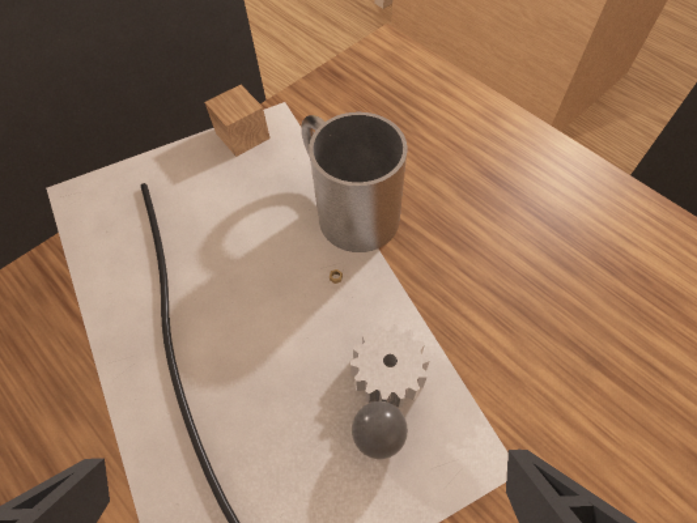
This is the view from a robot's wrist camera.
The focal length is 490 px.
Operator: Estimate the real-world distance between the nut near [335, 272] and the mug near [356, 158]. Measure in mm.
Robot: 95 millimetres
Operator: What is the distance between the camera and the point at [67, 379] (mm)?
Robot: 356 millimetres
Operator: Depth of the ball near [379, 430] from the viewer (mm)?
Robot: 295 millimetres
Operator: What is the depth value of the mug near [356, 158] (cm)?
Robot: 41 centimetres
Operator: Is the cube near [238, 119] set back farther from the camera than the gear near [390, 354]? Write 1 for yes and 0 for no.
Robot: 1
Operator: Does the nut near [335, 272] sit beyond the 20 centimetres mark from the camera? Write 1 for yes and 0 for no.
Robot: 1
